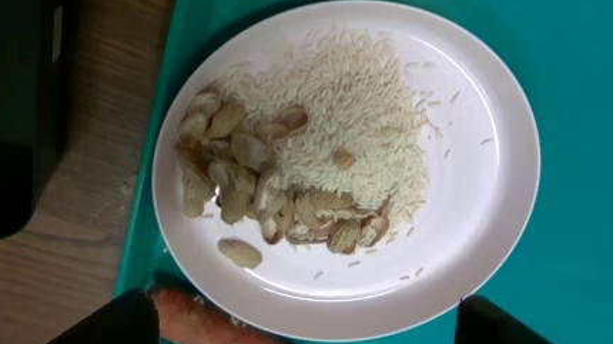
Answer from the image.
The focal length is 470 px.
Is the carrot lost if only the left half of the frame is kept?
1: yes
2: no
2
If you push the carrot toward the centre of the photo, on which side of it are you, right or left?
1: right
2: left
2
